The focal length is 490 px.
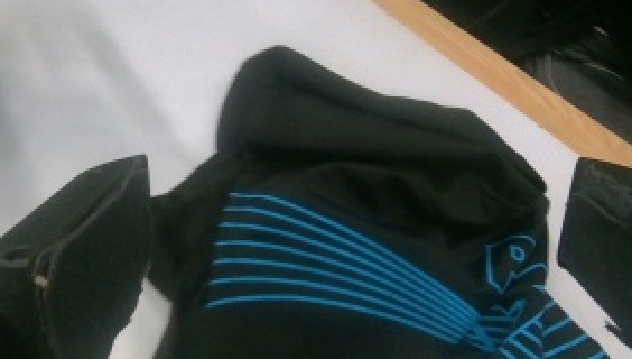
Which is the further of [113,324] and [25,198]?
[25,198]

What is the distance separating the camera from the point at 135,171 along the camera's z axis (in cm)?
8.3

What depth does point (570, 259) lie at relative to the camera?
9.2 centimetres

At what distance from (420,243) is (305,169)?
67mm

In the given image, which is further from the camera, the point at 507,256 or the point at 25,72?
the point at 25,72

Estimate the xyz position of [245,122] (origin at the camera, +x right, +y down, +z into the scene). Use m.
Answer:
(-0.042, -0.034, 0.290)

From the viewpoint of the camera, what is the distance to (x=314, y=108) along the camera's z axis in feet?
0.91

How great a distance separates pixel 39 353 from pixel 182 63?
13.95 inches

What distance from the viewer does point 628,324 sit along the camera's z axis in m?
0.08

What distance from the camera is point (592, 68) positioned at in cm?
183.2

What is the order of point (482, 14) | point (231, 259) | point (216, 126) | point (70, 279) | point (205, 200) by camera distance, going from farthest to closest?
point (482, 14), point (216, 126), point (205, 200), point (231, 259), point (70, 279)

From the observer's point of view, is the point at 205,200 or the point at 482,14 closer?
the point at 205,200

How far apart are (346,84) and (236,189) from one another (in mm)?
97

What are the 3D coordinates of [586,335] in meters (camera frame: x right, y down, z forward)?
(0.136, 0.078, 0.252)

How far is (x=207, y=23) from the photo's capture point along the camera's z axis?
0.44 metres

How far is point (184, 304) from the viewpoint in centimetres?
23.1

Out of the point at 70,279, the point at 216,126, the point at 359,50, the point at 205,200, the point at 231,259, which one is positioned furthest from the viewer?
the point at 359,50

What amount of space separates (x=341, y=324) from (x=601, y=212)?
15.8 centimetres

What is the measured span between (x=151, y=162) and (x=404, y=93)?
0.22 meters

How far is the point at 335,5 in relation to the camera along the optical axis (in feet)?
1.66

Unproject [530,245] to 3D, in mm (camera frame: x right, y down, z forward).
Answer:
(111, 34, 258)

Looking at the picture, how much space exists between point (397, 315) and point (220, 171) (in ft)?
0.45

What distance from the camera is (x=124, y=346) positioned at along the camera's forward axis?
23.2cm
